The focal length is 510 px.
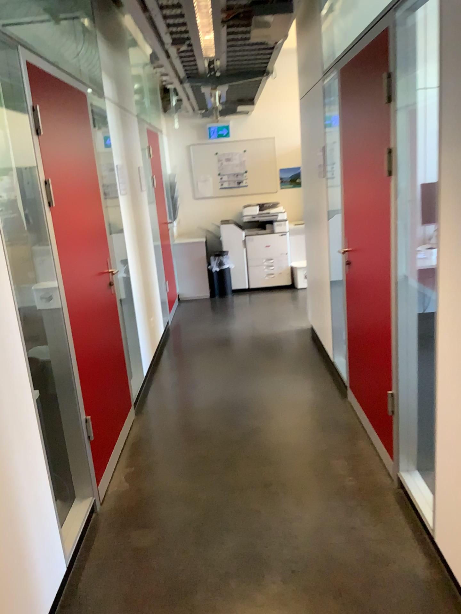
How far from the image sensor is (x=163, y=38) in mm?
2809

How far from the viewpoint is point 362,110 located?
250 centimetres

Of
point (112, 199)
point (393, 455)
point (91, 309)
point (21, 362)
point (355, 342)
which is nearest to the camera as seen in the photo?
point (21, 362)

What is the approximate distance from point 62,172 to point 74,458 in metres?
1.40

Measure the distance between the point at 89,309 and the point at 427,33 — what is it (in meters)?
2.06

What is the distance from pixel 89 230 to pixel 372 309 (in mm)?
1637

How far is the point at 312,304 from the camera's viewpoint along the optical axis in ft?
15.0

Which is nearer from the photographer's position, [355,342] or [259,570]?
[259,570]

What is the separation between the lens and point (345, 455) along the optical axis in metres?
2.85

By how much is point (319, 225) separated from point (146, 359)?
1776 millimetres

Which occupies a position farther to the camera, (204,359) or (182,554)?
(204,359)

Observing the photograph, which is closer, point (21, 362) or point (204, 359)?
point (21, 362)

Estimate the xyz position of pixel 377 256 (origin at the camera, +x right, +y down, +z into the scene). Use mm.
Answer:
(718, -212, 2484)

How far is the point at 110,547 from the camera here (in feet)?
7.53

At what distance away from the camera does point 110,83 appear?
12.5 ft

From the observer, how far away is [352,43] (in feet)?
8.09

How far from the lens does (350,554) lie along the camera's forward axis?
212cm

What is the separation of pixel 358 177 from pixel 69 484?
6.99 ft

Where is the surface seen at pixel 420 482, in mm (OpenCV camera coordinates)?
(787, 751, 2105)

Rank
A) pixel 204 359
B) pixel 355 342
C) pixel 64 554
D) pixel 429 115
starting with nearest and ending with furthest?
pixel 429 115, pixel 64 554, pixel 355 342, pixel 204 359

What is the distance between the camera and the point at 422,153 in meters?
2.04

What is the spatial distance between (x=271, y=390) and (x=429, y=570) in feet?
6.14

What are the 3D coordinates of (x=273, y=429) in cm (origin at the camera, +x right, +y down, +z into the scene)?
(28, 81, 320)
